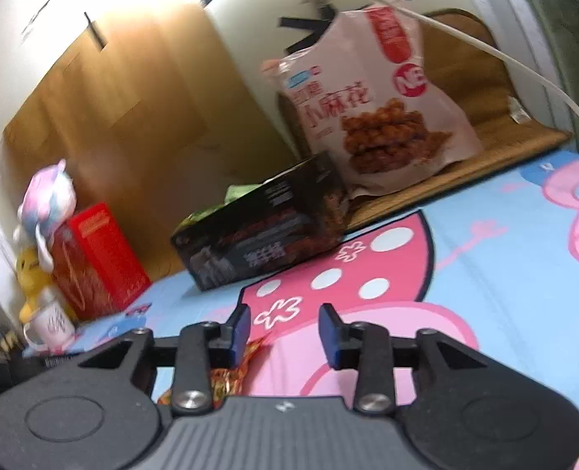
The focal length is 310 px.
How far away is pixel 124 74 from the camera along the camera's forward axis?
1.450 ft

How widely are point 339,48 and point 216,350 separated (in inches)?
14.76

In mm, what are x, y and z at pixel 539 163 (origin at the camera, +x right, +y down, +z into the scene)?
(256, -73, 234)

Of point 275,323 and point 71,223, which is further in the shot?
point 71,223

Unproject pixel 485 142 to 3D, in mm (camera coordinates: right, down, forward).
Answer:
(263, -124, 342)

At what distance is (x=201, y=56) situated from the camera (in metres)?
0.411

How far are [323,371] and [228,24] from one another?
48.9 cm

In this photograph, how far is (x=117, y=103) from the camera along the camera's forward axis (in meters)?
0.464

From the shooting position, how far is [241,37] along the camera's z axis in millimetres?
409

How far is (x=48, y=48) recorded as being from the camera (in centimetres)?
43.8

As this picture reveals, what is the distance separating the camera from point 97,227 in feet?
1.603

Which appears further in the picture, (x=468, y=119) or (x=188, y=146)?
(x=188, y=146)

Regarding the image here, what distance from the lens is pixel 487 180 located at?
0.266m

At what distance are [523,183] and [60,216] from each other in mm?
711

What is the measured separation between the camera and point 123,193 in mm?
536

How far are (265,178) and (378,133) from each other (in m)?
0.213

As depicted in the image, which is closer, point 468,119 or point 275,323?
point 275,323

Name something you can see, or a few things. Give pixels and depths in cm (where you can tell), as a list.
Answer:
- red packet (228, 380)
- white cable (498, 50)
- black box (265, 229): 30.9 cm
